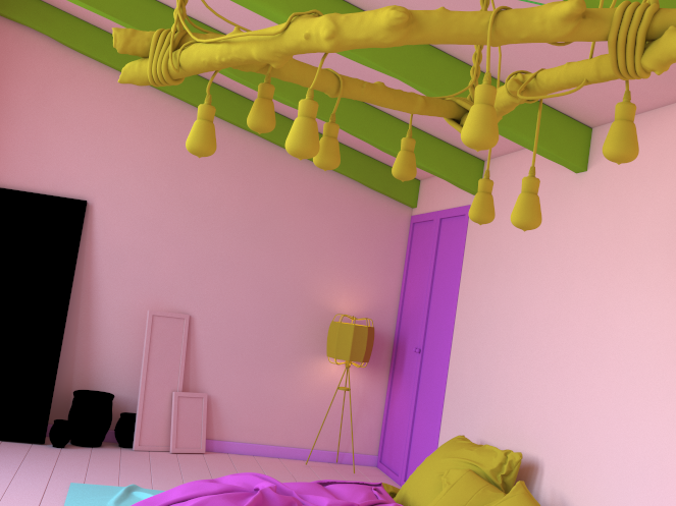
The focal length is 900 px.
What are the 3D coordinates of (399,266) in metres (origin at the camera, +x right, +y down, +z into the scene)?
(0.63, 0.14, 9.24)

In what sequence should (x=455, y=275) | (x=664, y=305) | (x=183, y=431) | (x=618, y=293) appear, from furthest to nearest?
1. (x=183, y=431)
2. (x=455, y=275)
3. (x=618, y=293)
4. (x=664, y=305)

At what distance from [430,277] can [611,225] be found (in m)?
3.20

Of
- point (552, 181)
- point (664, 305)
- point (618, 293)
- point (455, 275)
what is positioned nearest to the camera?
point (664, 305)

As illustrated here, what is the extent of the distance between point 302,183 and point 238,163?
2.18 ft

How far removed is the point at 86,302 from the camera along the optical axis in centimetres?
856

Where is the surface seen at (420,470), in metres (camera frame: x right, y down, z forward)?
(0.56, 1.49, 6.16)

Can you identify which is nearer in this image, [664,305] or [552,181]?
[664,305]

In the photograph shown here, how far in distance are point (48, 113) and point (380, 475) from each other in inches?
183

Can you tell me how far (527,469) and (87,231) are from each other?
4770 mm

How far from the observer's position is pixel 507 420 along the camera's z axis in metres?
6.29

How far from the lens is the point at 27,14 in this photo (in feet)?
27.4

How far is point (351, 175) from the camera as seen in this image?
29.5ft

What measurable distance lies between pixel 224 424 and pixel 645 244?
16.8ft

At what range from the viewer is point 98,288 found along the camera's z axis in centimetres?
859

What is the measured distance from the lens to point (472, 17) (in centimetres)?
242

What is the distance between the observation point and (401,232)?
925cm

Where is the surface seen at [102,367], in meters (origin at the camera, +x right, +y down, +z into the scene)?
(-2.20, 1.07, 8.59)

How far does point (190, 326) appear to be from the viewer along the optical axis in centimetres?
876

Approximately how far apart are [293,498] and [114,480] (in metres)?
2.33

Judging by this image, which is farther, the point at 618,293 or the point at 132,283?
the point at 132,283

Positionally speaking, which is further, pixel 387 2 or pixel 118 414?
pixel 118 414

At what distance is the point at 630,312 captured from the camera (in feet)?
16.2
